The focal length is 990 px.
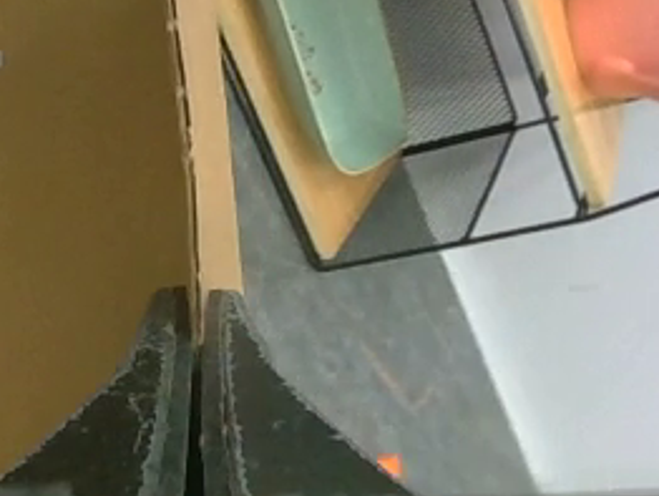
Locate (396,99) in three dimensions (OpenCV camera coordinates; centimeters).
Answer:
(4.1, -9.5, 63.2)

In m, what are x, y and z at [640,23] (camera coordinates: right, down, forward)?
(0.153, -0.112, 0.503)

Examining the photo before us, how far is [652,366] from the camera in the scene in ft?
2.642

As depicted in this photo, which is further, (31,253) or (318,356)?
(318,356)

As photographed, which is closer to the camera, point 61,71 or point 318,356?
point 61,71

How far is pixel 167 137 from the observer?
185 mm

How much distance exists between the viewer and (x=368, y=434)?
60.8cm

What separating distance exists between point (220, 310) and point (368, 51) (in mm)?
510

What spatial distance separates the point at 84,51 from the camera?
0.195 m

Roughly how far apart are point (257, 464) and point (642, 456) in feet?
2.710

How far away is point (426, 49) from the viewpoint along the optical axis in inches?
26.17

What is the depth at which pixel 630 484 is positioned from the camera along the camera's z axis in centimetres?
87.3

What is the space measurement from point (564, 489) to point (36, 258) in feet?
2.543

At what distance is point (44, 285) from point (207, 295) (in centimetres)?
7.6

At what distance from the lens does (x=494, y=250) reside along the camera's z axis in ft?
2.597

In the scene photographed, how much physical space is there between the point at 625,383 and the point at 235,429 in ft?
2.535

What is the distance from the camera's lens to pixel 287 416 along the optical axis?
0.314 feet

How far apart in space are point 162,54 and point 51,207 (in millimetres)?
39

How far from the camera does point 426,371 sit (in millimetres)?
704

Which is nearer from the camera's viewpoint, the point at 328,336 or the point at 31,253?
the point at 31,253

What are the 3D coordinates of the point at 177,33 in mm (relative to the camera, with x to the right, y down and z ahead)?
(-22, -30, 136)
